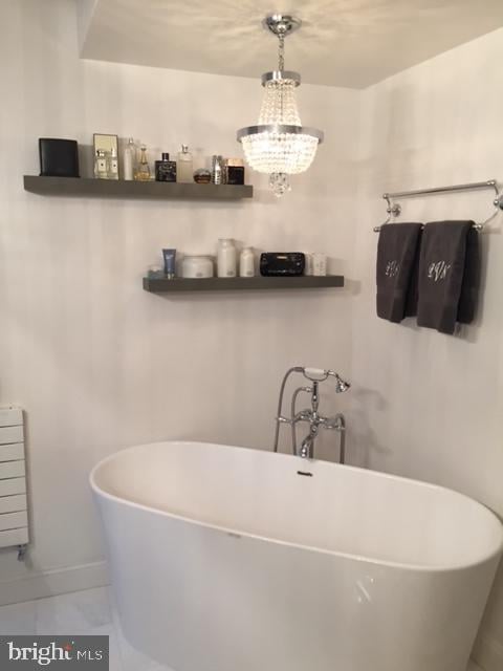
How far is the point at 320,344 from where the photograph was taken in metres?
2.99

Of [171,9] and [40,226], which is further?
[40,226]

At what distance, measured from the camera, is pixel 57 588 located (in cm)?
265

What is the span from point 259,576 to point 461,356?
1.17 m

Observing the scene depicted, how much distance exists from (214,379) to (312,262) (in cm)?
77

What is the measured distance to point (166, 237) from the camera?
261 centimetres

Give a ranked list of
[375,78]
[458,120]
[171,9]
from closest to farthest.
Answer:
1. [171,9]
2. [458,120]
3. [375,78]

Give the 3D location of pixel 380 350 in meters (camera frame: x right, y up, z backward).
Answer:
(0.66, -0.08, -2.83)

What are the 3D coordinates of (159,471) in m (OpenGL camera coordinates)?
(-0.44, -0.65, -2.66)

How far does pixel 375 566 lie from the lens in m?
1.78

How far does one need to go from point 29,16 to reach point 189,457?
2.04 m

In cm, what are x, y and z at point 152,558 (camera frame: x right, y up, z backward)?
(-38, -85, -212)

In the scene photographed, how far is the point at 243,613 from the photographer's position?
2004mm

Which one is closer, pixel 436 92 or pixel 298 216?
pixel 436 92

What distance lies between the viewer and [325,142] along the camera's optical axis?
9.28ft

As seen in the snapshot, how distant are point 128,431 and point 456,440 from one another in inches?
59.1

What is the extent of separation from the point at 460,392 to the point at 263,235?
1.20 m

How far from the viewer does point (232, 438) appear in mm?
2893

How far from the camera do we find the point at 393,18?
1879 mm

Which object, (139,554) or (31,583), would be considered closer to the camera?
(139,554)

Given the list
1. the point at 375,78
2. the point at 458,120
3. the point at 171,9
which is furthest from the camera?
the point at 375,78

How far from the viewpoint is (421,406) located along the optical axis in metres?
2.54

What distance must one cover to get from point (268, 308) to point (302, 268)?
27 centimetres
